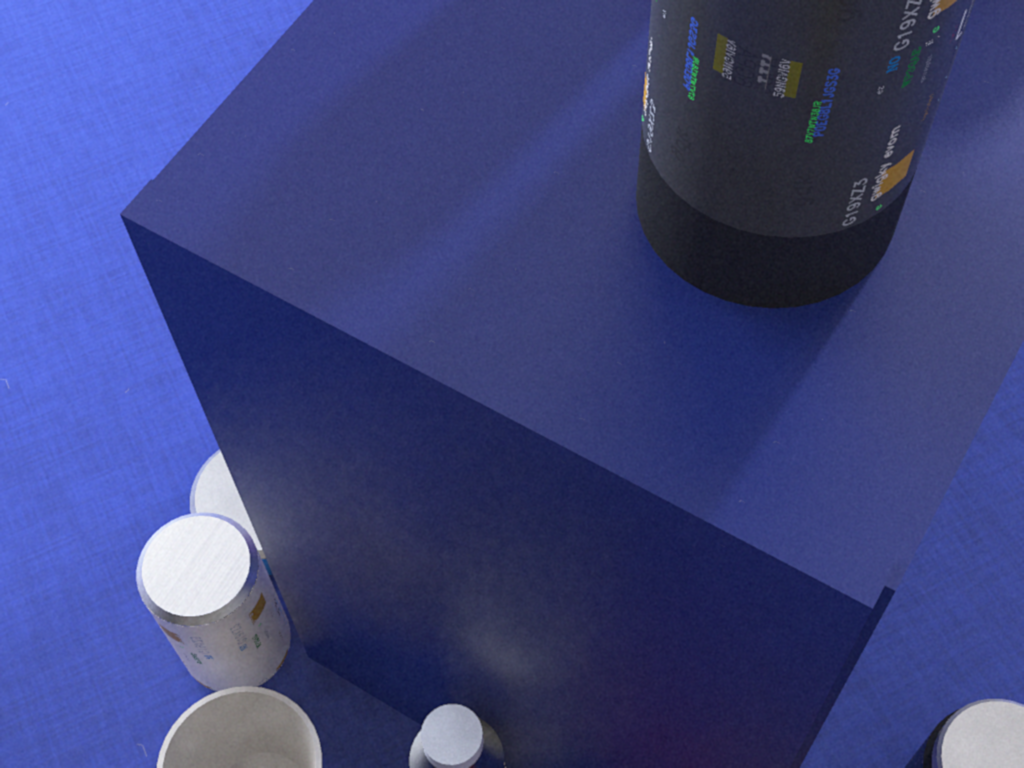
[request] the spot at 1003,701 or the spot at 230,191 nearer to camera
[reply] The spot at 230,191.
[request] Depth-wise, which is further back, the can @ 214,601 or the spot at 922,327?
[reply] The can @ 214,601.
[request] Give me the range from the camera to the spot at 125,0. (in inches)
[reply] 46.0 inches.
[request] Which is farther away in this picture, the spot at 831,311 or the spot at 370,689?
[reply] The spot at 370,689.
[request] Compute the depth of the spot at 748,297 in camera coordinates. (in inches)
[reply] 18.8 inches.
